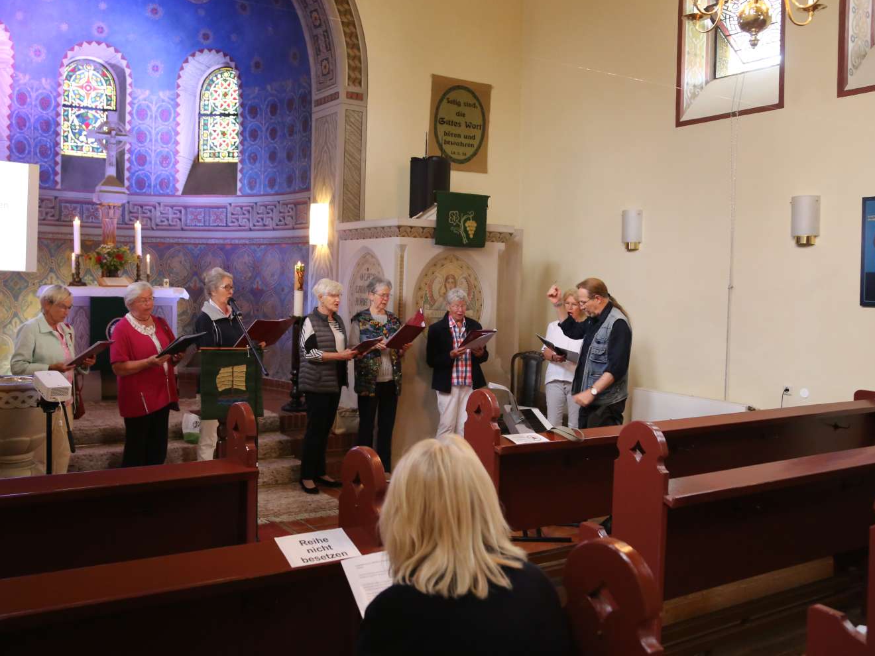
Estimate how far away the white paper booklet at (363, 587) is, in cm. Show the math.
Opposite edges: (344, 559), (364, 615)
Actual span ≈ 14.6 cm
Span in pixels = √((364 - 344)² + (615 - 559)²) = 59 px
Focal length ≈ 800 px
Depth = focal length × actual span / span in pixels = 800 × 14.6 / 59 = 198.0 cm
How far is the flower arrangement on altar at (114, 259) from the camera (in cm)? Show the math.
Opposite edges: (93, 260), (134, 260)
Actual span ≈ 35.9 cm
Span in pixels = 134 - 93 = 41 px
Depth = focal length × actual span / span in pixels = 800 × 35.9 / 41 = 700.5 cm
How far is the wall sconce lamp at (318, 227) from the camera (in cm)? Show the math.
Opposite edges: (319, 202), (318, 246)
Actual span ≈ 39.6 cm
Span in pixels = √((319 - 318)² + (246 - 202)²) = 44 px
Depth = focal length × actual span / span in pixels = 800 × 39.6 / 44 = 720.0 cm
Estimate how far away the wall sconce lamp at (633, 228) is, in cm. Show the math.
Opposite edges: (632, 209), (632, 251)
Actual span ≈ 36.2 cm
Span in pixels = 251 - 209 = 42 px
Depth = focal length × actual span / span in pixels = 800 × 36.2 / 42 = 689.5 cm
